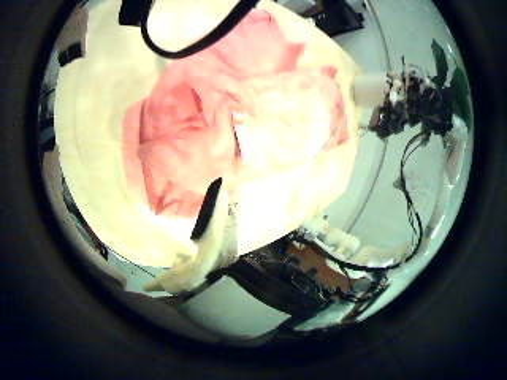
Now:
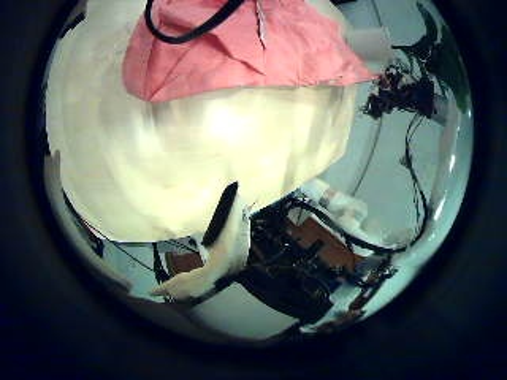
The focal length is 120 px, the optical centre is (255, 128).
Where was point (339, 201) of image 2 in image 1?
[336, 237]
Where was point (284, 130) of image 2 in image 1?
[290, 191]
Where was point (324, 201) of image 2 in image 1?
[321, 236]
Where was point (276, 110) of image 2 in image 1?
[284, 179]
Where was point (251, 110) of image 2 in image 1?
[264, 184]
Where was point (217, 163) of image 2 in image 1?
[237, 221]
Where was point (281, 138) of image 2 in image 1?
[287, 197]
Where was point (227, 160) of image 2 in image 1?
[244, 218]
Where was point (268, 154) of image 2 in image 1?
[276, 209]
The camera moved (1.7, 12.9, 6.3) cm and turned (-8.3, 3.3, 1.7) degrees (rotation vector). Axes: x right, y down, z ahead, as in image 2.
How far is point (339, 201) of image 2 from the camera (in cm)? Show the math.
Same point in image 1: (336, 237)
Lens distortion: too large to triangulate
Estimated depth ≈ 34.8 cm
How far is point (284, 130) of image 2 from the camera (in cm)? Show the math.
Same point in image 1: (290, 191)
Lens distortion: too large to triangulate
Estimated depth ≈ 28.8 cm
